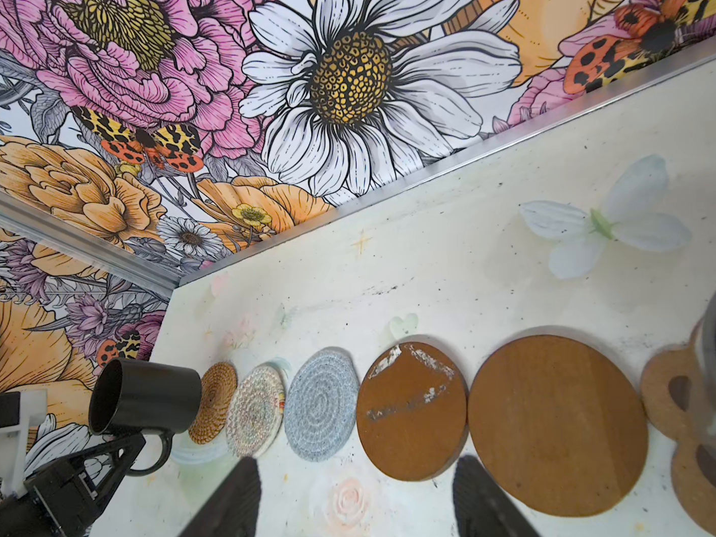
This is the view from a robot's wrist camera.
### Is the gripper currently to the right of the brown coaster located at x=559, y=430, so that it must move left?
no

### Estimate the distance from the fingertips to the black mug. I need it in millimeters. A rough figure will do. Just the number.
386

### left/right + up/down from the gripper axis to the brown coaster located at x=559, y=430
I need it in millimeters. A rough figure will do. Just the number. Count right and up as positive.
[139, -99]

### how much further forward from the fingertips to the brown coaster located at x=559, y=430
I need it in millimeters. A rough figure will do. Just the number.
99

